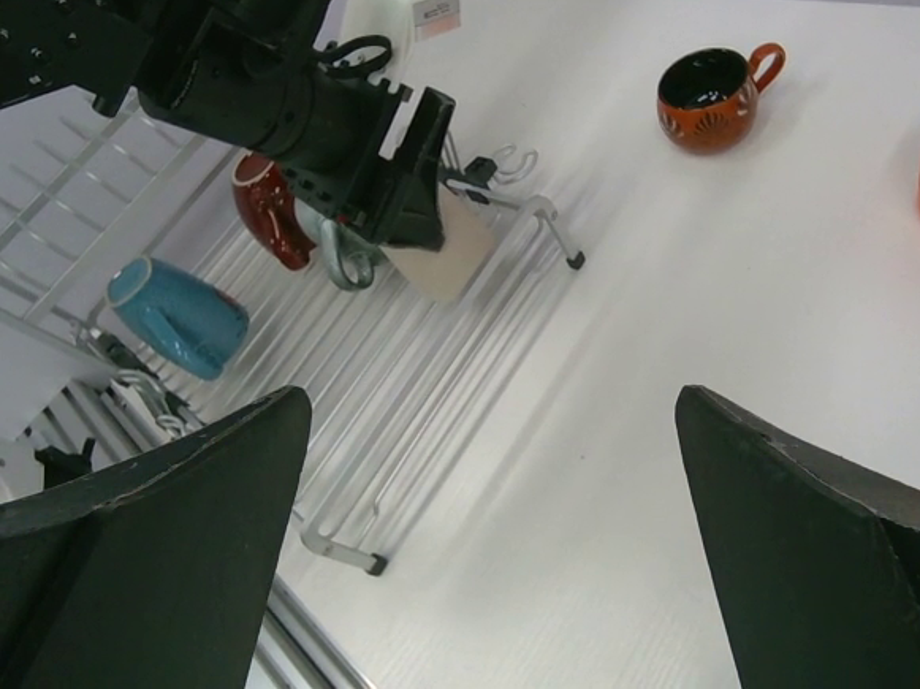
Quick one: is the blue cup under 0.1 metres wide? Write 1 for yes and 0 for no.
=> 1
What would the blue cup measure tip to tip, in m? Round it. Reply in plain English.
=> It's 0.12 metres long.
